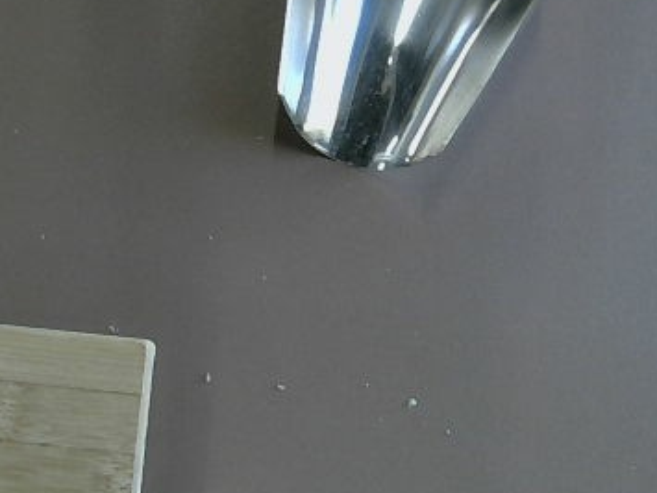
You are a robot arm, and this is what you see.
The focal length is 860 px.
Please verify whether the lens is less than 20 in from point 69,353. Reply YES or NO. YES
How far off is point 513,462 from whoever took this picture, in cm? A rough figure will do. It's 34 cm away.
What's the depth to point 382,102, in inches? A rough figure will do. Depth: 13 in.
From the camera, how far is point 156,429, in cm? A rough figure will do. Roughly 33 cm.
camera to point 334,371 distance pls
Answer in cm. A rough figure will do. The depth is 34 cm.
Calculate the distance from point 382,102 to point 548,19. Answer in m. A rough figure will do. Somewhere around 0.08 m.
